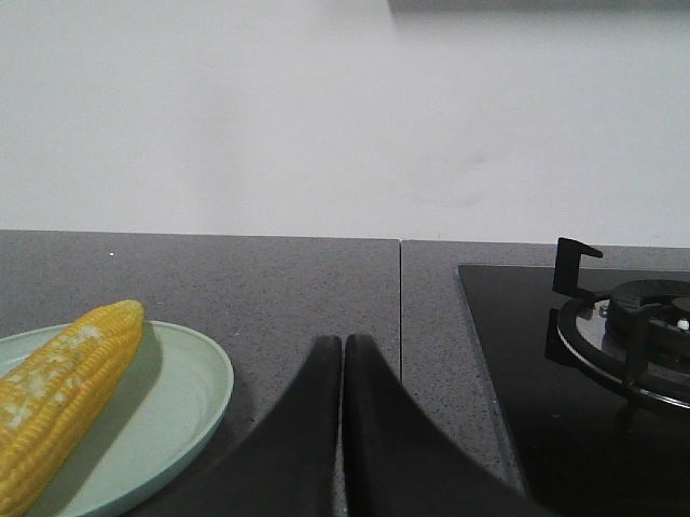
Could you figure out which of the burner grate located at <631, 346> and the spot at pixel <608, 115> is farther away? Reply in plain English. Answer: The spot at pixel <608, 115> sits farther back.
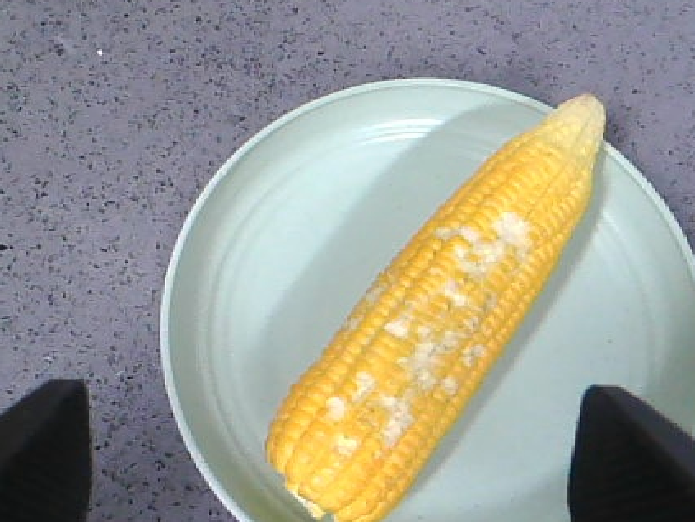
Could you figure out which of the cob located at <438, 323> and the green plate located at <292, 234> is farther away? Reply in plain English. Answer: The green plate sits farther back.
